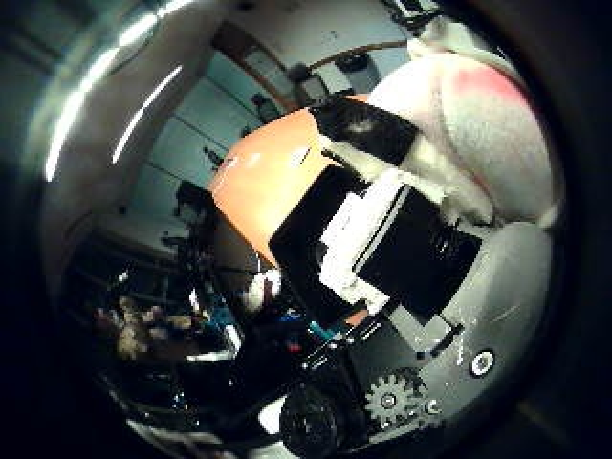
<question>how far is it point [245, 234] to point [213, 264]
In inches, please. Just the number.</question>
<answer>18.3</answer>
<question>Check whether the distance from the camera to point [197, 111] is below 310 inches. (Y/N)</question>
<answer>Y.</answer>
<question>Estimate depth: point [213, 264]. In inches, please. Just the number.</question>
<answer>44.9</answer>
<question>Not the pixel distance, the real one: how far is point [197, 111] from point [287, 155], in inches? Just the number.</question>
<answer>211.8</answer>
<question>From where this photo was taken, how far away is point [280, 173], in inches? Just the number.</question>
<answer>42.4</answer>
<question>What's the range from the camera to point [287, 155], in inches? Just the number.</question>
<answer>43.9</answer>
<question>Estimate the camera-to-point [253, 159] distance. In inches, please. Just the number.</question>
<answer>63.5</answer>
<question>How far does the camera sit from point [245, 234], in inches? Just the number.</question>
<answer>42.3</answer>
